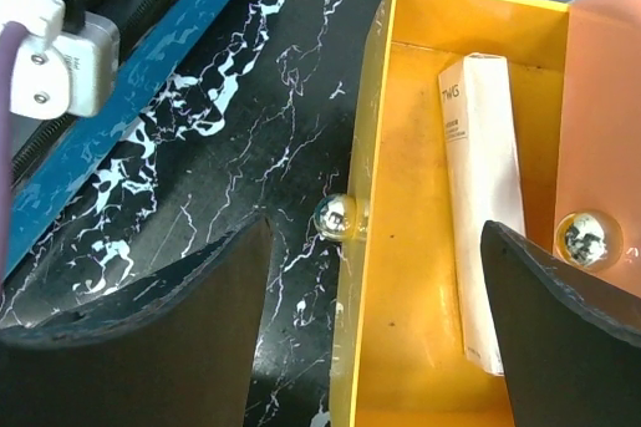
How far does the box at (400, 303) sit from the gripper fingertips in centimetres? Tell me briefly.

The gap between the jaw tips and the box at (400, 303) is about 13.5 centimeters.

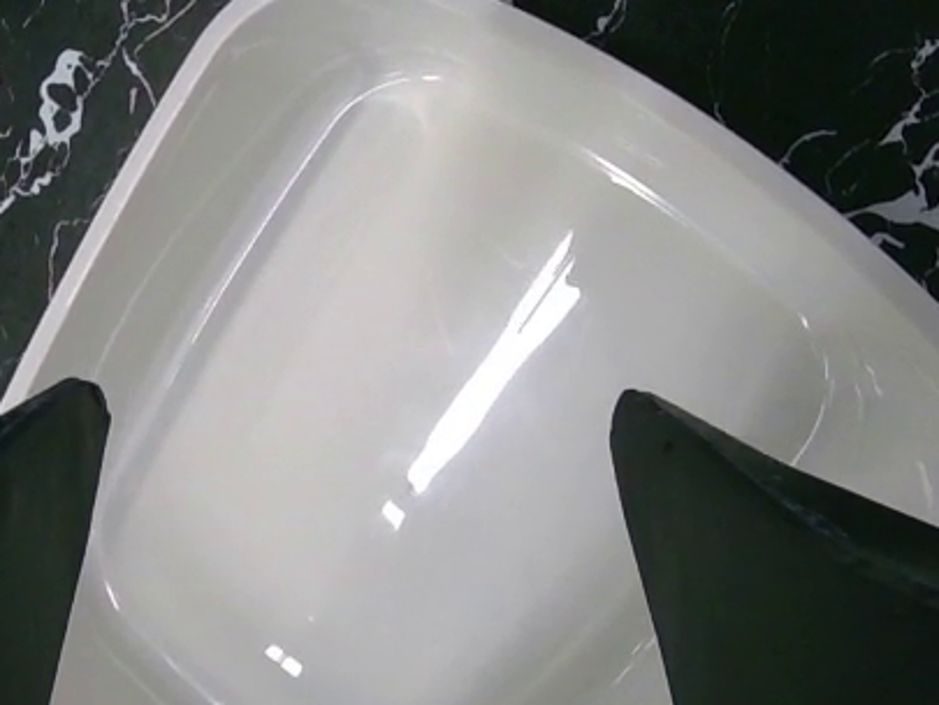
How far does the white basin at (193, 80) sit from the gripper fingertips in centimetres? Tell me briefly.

The gap between the jaw tips and the white basin at (193, 80) is about 17.5 centimeters.

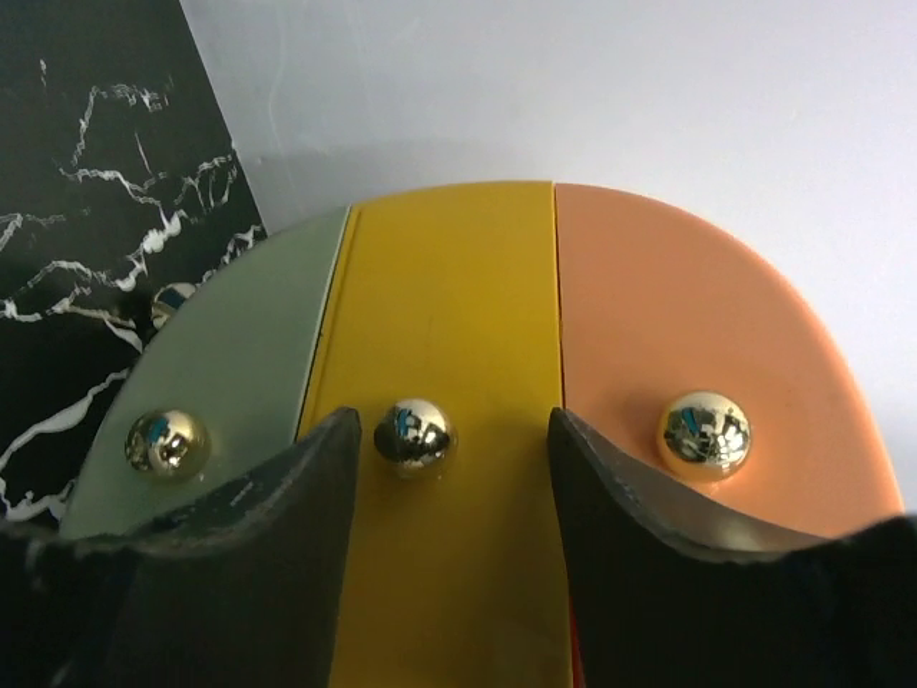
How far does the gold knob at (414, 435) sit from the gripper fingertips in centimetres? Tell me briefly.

The gap between the jaw tips and the gold knob at (414, 435) is about 1.3 centimeters.

